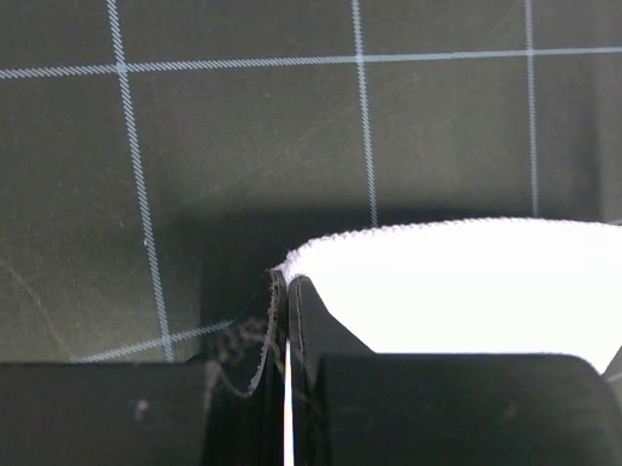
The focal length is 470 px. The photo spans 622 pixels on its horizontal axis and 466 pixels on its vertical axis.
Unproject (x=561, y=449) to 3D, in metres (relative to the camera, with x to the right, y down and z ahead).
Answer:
(0.016, 0.014, 0.031)

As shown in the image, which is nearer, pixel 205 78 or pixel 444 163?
pixel 205 78

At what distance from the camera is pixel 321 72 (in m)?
0.209

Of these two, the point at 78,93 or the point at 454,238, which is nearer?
the point at 78,93

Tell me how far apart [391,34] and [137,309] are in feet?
0.552

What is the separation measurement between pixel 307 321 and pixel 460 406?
0.070 metres

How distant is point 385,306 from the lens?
0.204 m

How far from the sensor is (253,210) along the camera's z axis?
203 mm

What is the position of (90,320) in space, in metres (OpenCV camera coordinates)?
(-0.085, 0.034, 0.180)

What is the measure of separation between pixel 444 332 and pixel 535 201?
107 mm

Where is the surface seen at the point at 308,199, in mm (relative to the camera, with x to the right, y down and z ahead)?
(-1, -15, 214)

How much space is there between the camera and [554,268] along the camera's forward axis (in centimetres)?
24.3

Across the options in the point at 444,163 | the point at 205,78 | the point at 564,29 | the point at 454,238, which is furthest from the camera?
the point at 564,29

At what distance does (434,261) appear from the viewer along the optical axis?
0.213 metres

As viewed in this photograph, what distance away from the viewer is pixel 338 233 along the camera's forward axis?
222mm

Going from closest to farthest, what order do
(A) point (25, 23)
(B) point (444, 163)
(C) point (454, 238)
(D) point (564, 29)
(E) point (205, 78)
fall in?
1. (A) point (25, 23)
2. (E) point (205, 78)
3. (C) point (454, 238)
4. (B) point (444, 163)
5. (D) point (564, 29)

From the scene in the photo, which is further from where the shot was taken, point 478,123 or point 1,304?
point 478,123

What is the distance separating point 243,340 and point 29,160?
124mm

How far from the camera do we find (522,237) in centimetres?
23.7

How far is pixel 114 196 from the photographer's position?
179mm

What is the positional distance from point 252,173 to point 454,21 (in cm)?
13.1

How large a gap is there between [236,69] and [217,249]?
0.075 metres

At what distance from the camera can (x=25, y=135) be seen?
0.537 feet
